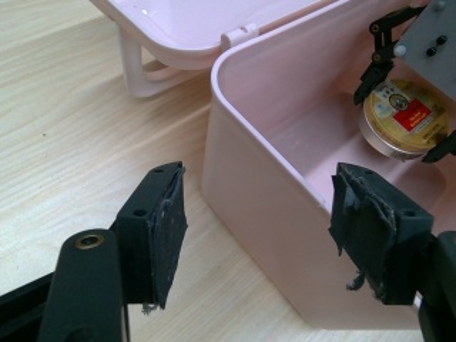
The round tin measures 6.4 centimeters across.
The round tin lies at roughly 25.1 centimeters from the camera.
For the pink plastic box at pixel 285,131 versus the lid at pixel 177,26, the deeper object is the pink plastic box.
